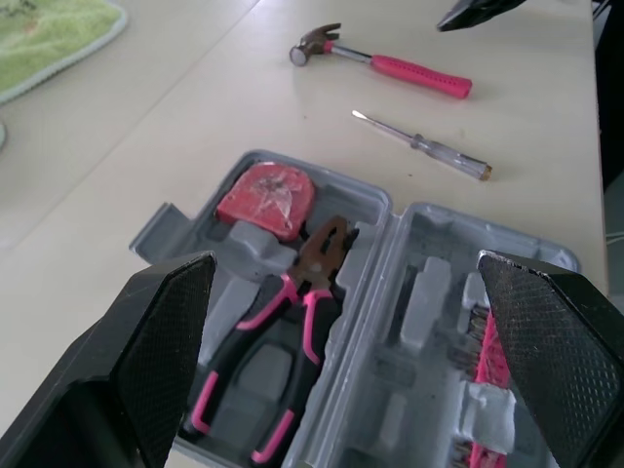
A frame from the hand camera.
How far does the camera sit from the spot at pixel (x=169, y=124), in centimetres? 33.8
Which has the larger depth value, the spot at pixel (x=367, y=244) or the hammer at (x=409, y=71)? hammer at (x=409, y=71)
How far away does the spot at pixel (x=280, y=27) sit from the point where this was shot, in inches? 17.0
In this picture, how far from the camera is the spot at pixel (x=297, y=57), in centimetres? 39.0
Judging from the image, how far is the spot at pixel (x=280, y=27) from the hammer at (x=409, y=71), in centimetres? 16.1
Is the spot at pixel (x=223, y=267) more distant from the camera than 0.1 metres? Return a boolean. true
